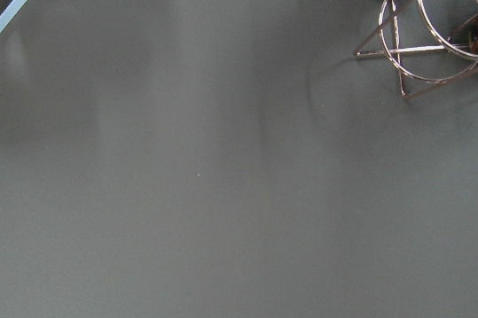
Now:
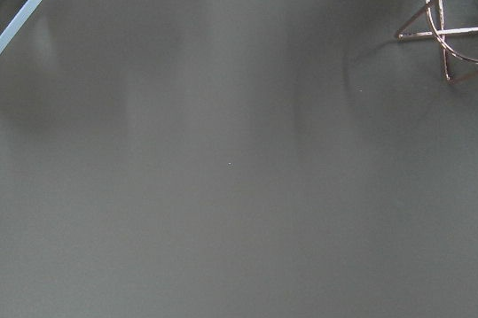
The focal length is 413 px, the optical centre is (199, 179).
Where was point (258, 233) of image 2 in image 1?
[226, 241]
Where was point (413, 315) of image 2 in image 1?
out of view
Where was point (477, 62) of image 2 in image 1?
[428, 80]
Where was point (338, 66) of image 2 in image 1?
[300, 82]
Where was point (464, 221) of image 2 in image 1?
[419, 228]
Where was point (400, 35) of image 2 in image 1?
[358, 53]
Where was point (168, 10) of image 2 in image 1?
[138, 26]
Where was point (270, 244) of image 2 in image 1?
[237, 252]
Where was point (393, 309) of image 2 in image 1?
[354, 313]
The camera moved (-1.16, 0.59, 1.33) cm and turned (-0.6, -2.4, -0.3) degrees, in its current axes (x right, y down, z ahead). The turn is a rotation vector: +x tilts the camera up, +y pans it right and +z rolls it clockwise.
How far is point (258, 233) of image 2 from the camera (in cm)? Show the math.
Same point in image 1: (226, 241)
Lens distortion: small
With the camera's turn undone = (226, 241) rotated by (0.6, 2.4, 0.3) degrees = (243, 237)
Shift in x = 243 - 258 = -15 px
Pixels from centre = 243 - 199 = 44 px
Depth = (focal length · move right - pixels from centre · move ahead) / shift = (413 · (-1.16) - 44 · 1.33) / (-15) = (-479.08 - 58.52) / (-15) = -537.6 / (-15) = 35.8 cm
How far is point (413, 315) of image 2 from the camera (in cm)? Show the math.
Same point in image 1: out of view, so can't triangulate
Depth by eye ≈ 35.4 cm
